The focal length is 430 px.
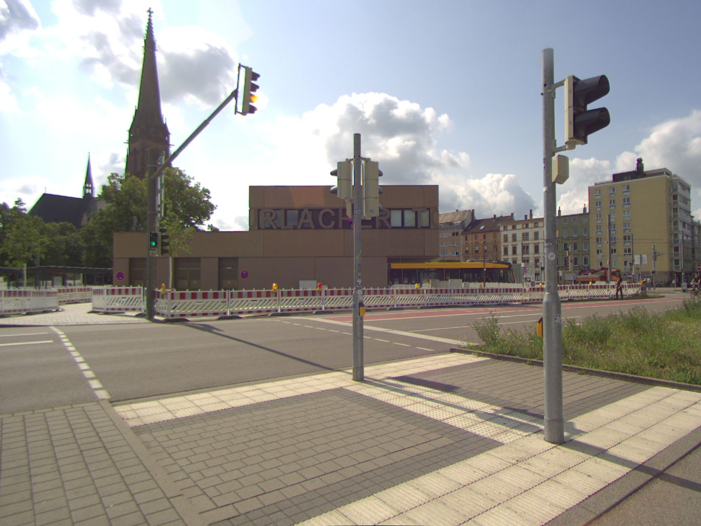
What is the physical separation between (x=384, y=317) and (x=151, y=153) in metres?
10.6

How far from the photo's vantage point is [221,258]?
30037 mm

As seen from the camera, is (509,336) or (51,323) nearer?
(509,336)

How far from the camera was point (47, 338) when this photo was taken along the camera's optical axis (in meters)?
10.1

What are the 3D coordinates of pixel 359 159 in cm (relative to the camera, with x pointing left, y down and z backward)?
(-15, -151, -659)

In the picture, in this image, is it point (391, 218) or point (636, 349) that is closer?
point (636, 349)

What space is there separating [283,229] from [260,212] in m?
1.90

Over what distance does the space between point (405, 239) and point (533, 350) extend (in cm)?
2172

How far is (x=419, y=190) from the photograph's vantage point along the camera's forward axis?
29071mm

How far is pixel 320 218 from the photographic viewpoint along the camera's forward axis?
29477mm

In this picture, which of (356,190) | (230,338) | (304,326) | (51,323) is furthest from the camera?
(51,323)

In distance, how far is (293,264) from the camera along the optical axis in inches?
1159

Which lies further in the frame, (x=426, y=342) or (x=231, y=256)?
(x=231, y=256)

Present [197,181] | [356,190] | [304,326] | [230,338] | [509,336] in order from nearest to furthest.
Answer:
[356,190] → [509,336] → [230,338] → [304,326] → [197,181]

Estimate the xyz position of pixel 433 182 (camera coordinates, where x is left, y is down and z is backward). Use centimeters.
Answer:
(-565, -527, -2902)

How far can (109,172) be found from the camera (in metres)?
77.4

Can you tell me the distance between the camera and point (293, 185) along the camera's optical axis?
29613mm

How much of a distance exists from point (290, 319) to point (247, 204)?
56.7 ft

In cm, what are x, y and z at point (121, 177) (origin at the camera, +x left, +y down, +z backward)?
(3898, -1397, -7666)

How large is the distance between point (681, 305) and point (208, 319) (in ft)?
58.0

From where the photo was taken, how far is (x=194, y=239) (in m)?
29.9

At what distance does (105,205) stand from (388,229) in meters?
69.0

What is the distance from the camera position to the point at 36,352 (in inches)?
328
